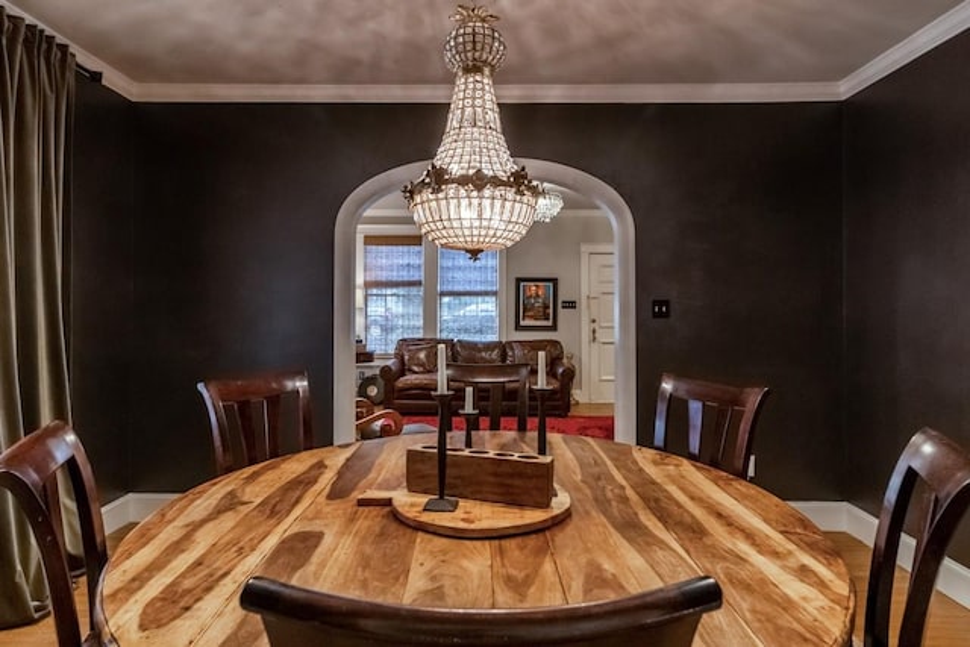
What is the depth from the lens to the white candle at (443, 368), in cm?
134.9
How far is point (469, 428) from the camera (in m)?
1.51
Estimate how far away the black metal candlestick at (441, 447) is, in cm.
133.6
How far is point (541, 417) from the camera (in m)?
1.65
